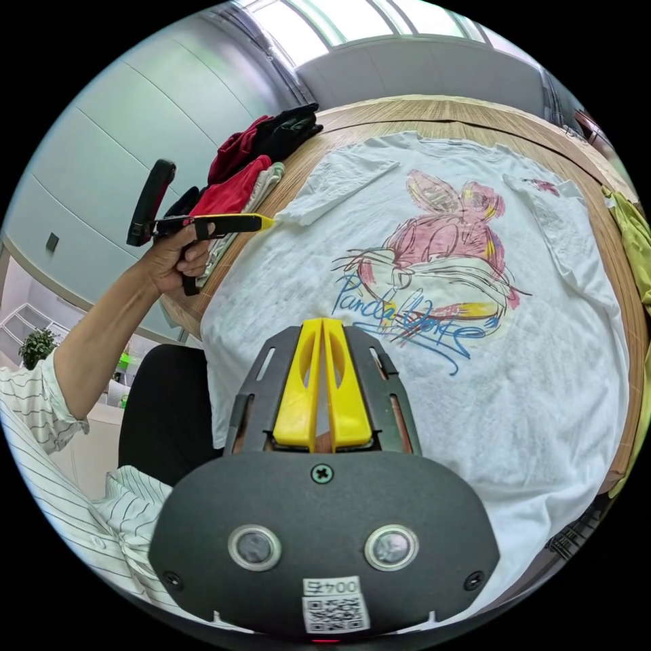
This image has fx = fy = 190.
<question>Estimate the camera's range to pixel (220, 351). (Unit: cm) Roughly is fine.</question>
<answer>about 24 centimeters</answer>
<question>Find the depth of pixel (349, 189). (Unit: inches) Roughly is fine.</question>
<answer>about 10 inches</answer>
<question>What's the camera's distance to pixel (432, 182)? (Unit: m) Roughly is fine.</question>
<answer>about 0.20 meters</answer>
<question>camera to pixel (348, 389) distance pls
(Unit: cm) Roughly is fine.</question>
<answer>about 8 centimeters</answer>
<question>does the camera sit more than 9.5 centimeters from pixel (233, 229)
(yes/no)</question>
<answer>yes</answer>
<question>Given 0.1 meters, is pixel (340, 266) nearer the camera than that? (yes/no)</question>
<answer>no</answer>
